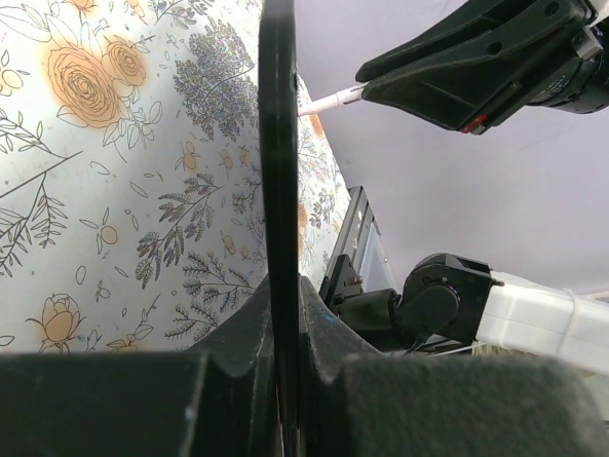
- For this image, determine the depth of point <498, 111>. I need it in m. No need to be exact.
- Estimated at 0.29 m.
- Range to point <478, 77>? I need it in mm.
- Its depth is about 266 mm.
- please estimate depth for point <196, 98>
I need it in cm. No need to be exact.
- 29 cm.
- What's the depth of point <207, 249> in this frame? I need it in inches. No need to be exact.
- It's 10 in away.
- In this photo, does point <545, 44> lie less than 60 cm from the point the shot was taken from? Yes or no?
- yes
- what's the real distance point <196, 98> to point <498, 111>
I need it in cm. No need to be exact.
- Approximately 21 cm.
